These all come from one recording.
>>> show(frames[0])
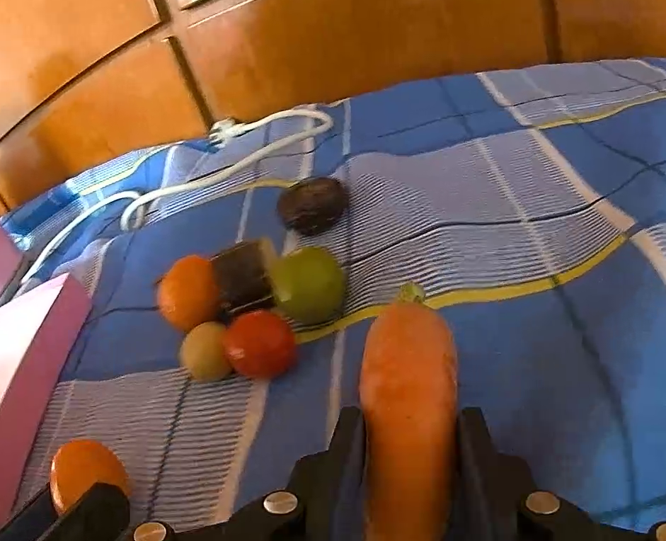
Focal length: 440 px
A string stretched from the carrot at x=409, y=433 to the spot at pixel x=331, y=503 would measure 3.4 cm.
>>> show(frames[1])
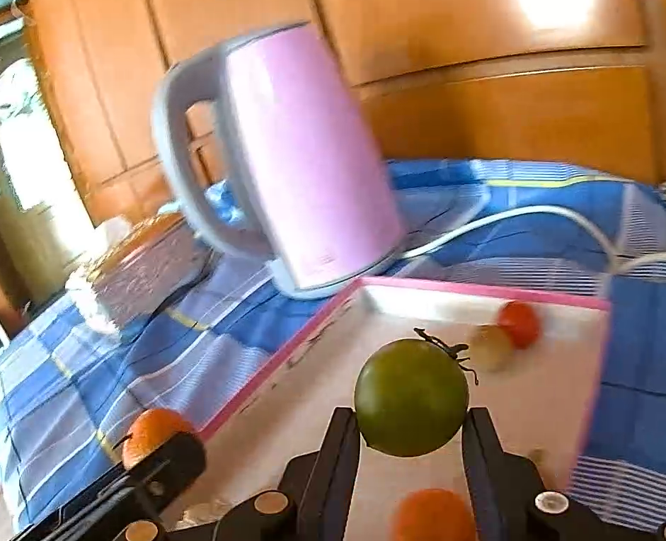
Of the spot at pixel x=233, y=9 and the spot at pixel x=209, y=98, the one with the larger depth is the spot at pixel x=233, y=9.
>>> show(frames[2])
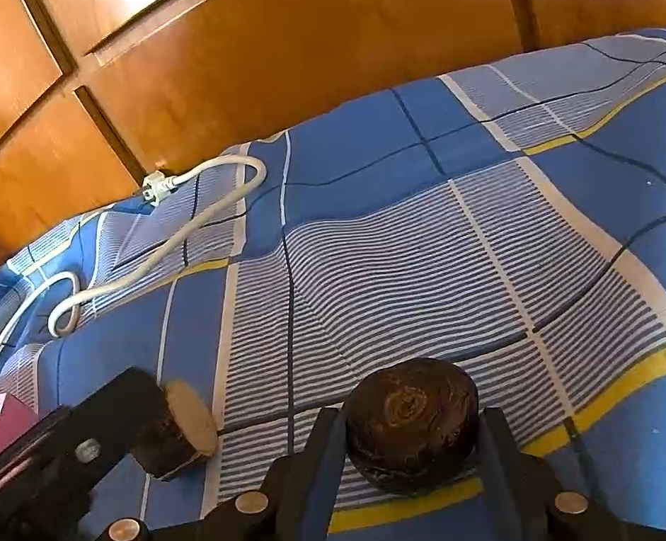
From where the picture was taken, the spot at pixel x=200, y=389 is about 18.8 cm away.
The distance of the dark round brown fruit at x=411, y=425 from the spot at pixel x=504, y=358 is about 4.6 cm.
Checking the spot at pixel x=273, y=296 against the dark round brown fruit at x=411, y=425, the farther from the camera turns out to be the spot at pixel x=273, y=296.
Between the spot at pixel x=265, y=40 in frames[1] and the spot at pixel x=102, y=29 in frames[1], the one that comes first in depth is the spot at pixel x=265, y=40 in frames[1].
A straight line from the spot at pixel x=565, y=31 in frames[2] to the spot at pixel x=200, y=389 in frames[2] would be 40.1 cm long.
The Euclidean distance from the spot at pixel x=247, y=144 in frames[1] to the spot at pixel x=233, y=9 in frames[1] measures 38.3 cm.
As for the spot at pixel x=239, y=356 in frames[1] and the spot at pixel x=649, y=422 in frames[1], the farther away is the spot at pixel x=239, y=356 in frames[1].
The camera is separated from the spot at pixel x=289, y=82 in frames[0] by 43.4 cm.
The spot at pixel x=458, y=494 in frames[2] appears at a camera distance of 10.8 cm.
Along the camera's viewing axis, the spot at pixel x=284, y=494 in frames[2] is 8.0 cm out.
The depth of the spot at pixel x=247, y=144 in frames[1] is 33.9 cm.
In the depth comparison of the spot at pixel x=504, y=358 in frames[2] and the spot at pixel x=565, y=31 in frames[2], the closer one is the spot at pixel x=504, y=358 in frames[2].
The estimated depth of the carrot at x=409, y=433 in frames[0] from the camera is 10.4 cm.
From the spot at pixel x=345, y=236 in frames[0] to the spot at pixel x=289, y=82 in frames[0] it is 26.9 cm.
